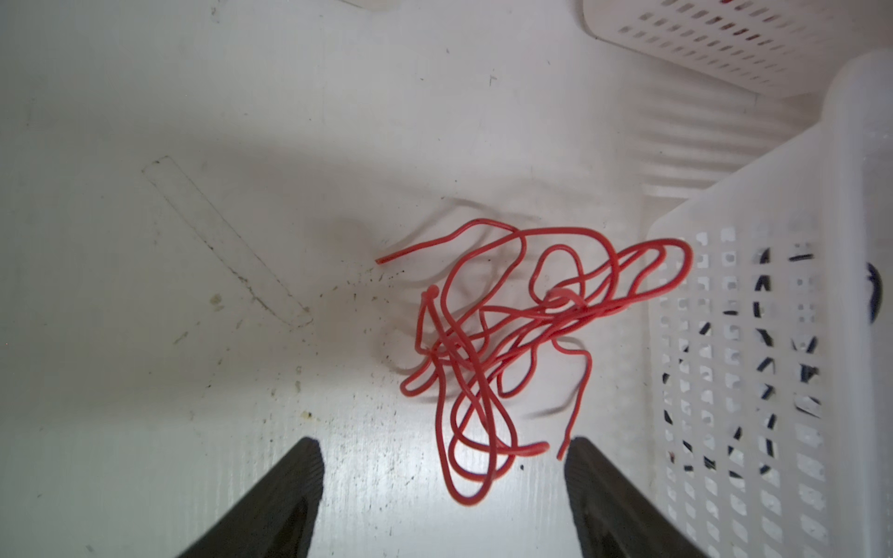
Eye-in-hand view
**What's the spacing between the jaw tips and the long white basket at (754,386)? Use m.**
0.138 meters.

